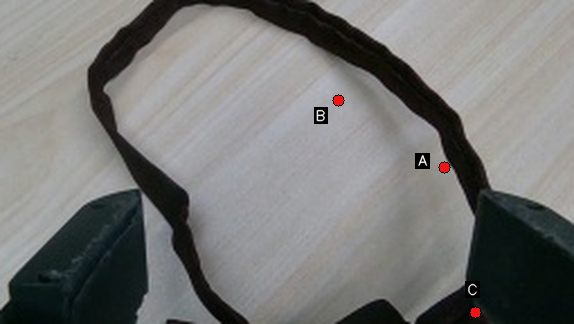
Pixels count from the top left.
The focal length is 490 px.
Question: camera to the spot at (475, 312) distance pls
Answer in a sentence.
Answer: The distance from the camera to the spot at (475, 312) is 0.114 metres.

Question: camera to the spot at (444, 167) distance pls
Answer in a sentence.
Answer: The spot at (444, 167) is at a depth of 0.169 metres.

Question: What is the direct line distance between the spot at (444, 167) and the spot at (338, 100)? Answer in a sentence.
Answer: The 3D distance between the spot at (444, 167) and the spot at (338, 100) comes to 0.044 metres.

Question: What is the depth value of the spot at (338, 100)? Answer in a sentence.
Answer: The spot at (338, 100) is at a depth of 0.182 metres.

